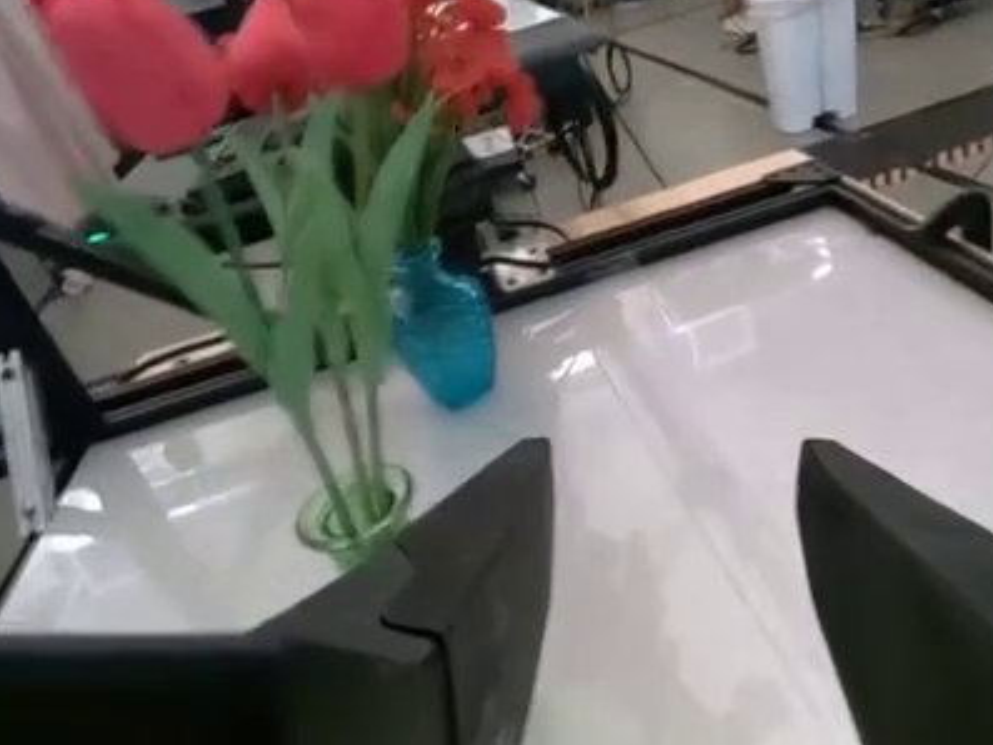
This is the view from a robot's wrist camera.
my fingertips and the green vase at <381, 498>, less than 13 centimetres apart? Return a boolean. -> false
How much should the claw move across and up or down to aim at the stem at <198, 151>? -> left by 12.2 centimetres / up by 2.7 centimetres
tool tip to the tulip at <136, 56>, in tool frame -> left by 12.3 centimetres / up by 5.3 centimetres / forward by 11.0 centimetres
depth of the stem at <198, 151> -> 22.2 centimetres
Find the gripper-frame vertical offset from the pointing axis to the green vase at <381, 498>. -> down by 12.2 centimetres
